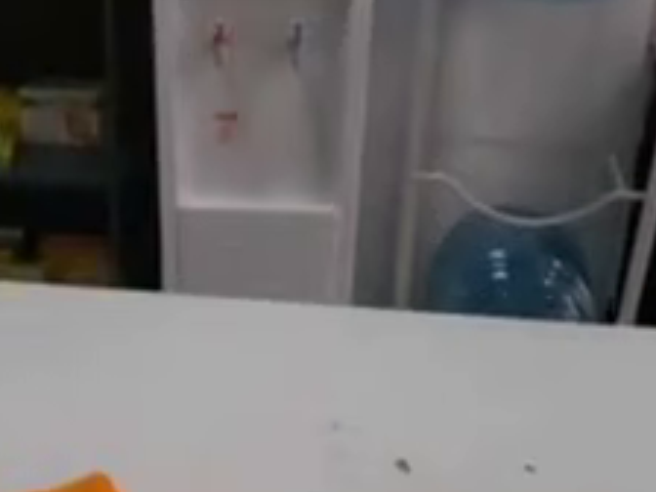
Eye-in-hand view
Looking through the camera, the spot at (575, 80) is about 6 ft away.
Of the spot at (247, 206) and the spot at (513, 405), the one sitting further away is the spot at (247, 206).
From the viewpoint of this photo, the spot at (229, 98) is 5 ft away.
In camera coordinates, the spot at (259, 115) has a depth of 5 ft.
